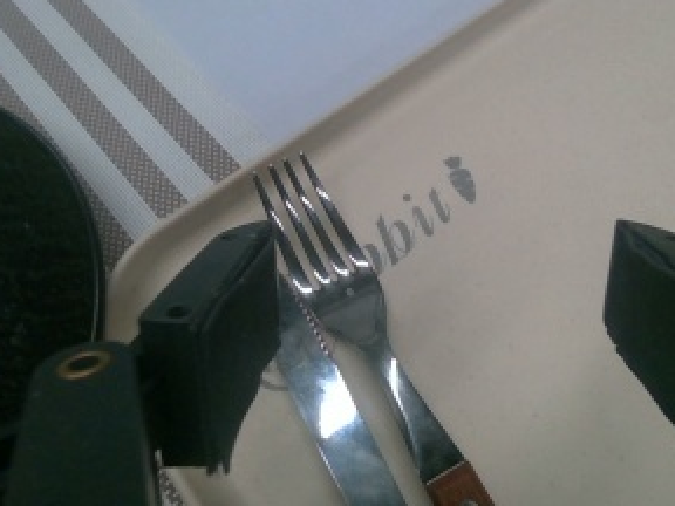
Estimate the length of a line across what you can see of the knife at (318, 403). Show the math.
Physical span ≈ 1.5 cm
Edge pixels: (301, 412), (348, 389)
Span in the image = sqrt((348 - 301)^2 + (412 - 389)^2) = 52 px
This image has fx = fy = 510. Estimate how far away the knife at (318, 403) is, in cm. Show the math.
Depth = focal length * physical span / span in the image = 510 * 1.5 / 52 = 14.7 cm
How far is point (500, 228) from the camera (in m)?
0.177
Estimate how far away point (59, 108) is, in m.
0.200
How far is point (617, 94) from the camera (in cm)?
20.6
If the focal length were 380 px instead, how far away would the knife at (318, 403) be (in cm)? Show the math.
Depth = focal length * physical span / span in the image = 380 * 1.5 / 52 = 11.0 cm
